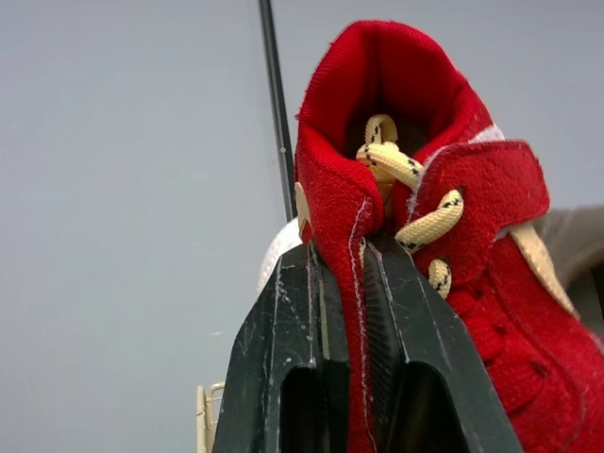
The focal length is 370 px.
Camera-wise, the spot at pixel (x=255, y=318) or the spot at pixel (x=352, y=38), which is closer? Looks like the spot at pixel (x=255, y=318).
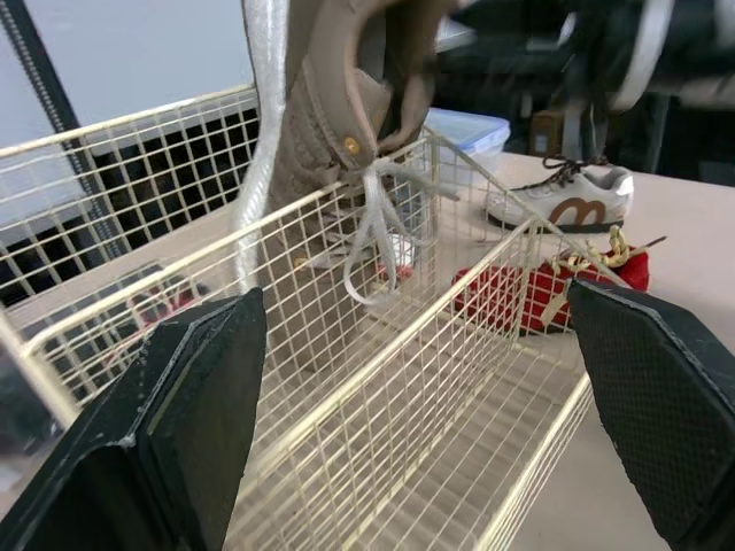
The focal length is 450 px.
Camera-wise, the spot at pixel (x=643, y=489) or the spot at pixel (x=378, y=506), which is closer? Looks like the spot at pixel (x=643, y=489).
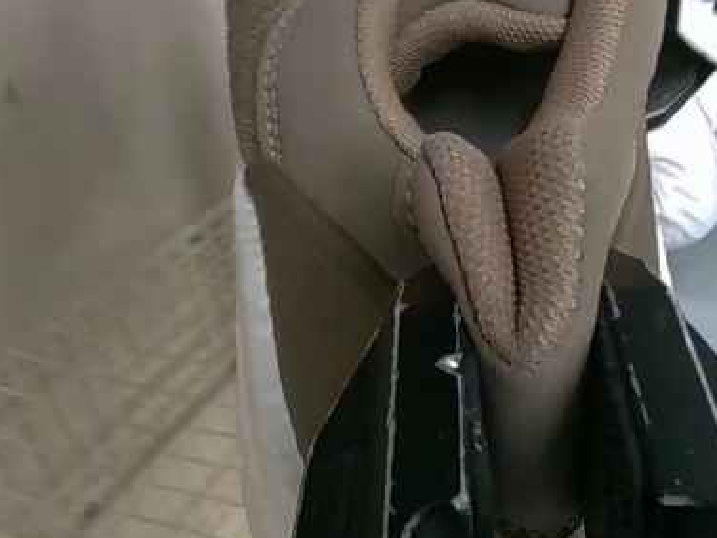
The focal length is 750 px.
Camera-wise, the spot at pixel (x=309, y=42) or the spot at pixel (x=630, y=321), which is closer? Looks like the spot at pixel (x=630, y=321).
